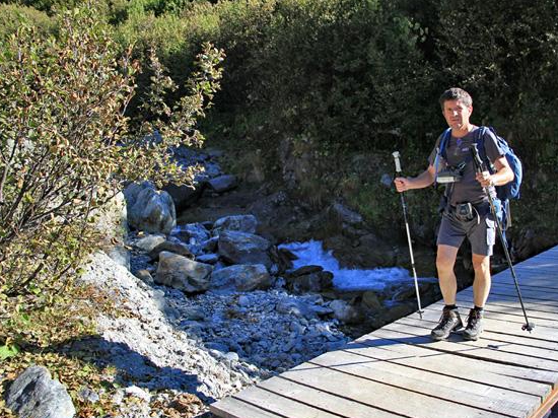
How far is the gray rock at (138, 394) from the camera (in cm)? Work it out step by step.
Endpoints: (123, 388), (150, 398)
Physical span ≈ 24.7 cm
Span in pixels = √((150 − 123)² + (398 − 388)²) = 29 px
Focal length ≈ 530 px
Distance from the camera = focal length × physical span / span in pixels = 530 × 24.7 / 29 = 451.4 cm
